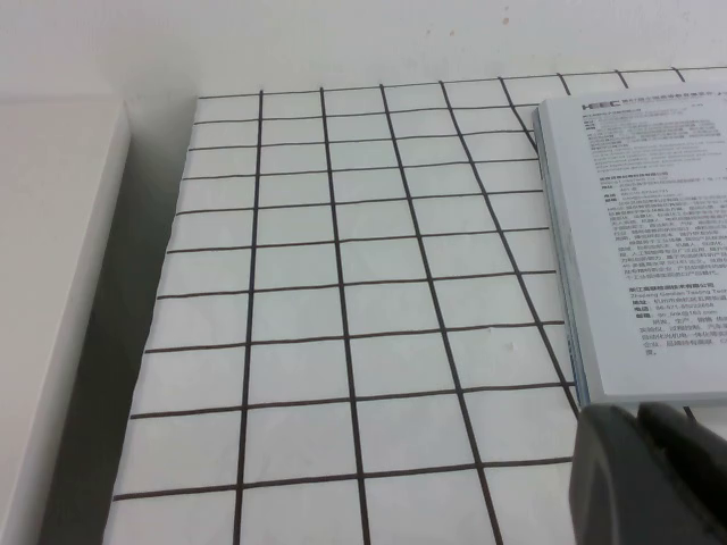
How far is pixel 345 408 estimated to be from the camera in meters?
0.317

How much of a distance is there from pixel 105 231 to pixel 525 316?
285 millimetres

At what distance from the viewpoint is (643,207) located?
0.436m

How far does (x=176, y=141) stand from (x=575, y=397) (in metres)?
0.434

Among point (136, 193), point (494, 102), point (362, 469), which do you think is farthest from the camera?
point (136, 193)

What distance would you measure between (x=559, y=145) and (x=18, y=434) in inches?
15.41

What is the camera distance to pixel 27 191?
474 millimetres

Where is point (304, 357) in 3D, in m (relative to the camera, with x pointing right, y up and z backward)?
(-0.030, -0.041, -0.343)

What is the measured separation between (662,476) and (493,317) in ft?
0.911

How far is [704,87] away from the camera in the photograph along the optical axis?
0.530 m

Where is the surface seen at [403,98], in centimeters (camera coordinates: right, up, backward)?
(3.2, 14.8, -57.0)

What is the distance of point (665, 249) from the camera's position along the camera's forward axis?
402 millimetres

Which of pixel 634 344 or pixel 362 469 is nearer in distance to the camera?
pixel 362 469

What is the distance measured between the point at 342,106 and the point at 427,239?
0.640 feet

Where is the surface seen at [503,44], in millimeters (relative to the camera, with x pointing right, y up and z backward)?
(117, 196, -580)

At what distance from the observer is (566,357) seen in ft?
1.110

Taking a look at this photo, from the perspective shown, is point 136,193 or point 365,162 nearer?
point 365,162

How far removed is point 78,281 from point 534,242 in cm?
27.2

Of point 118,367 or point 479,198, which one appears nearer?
point 479,198

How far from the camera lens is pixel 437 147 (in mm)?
505

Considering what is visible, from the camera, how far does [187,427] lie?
311 mm

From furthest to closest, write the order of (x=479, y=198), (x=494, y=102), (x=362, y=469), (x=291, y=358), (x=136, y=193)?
1. (x=136, y=193)
2. (x=494, y=102)
3. (x=479, y=198)
4. (x=291, y=358)
5. (x=362, y=469)

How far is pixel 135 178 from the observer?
63.2cm
